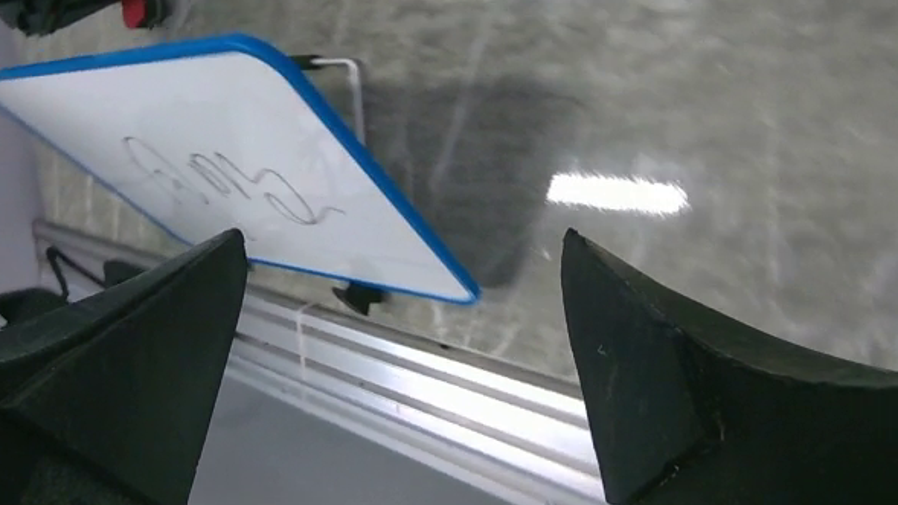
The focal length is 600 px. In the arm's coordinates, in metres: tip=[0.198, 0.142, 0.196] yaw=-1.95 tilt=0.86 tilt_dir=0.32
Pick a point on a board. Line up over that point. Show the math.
Board: pixel (212, 135)
Where the gripper would land: (645, 131)
Gap right in the image ≈ -0.167 m
Gap up in the image ≈ -0.001 m
Image right, in the arm's axes = (cos(yaw), sin(yaw)) = (cos(-1.95), sin(-1.95)) = (-0.370, -0.929)
Image up, in the arm's axes = (-sin(yaw), cos(yaw)) = (0.929, -0.370)
Move = gap right × image right + gap up × image up = -0.167 × (-0.370, -0.929) + (-0.001) × (0.929, -0.370) = (0.061, 0.156) m
Target = tip + move = (0.198, 0.142) + (0.061, 0.156) = (0.259, 0.298) m
Distance to move = √(0.061² + 0.156²) = 0.168 m
Lined up to begin with (within 0.02 m)? 0.168 ≥ 0.02, so no
